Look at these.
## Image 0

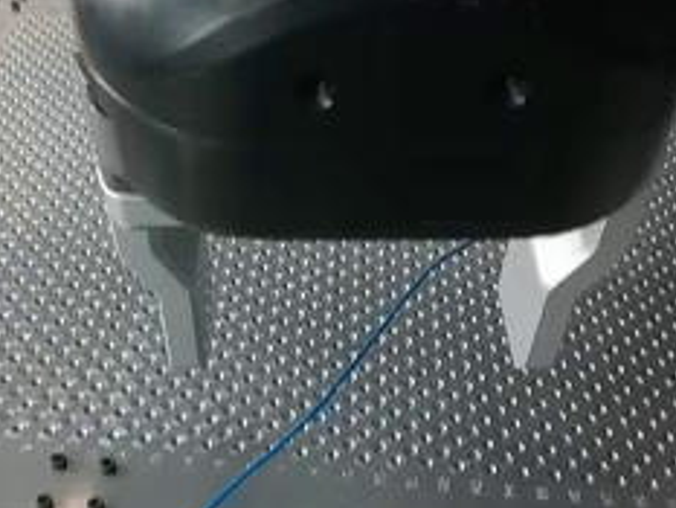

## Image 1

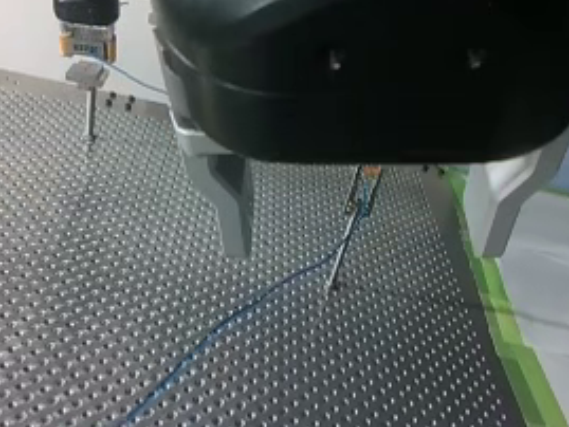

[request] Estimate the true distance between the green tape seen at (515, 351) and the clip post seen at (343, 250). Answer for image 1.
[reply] 233 mm
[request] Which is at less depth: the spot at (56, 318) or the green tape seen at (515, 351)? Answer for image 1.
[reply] The spot at (56, 318)
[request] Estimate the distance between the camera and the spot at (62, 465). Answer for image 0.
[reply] 520 mm
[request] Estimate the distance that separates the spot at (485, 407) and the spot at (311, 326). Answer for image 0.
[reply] 138 mm
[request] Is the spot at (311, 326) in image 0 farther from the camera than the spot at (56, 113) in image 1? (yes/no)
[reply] No
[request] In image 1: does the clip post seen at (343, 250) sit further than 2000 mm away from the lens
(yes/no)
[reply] No
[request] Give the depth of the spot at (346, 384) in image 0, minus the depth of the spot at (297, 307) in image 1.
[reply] -124 mm
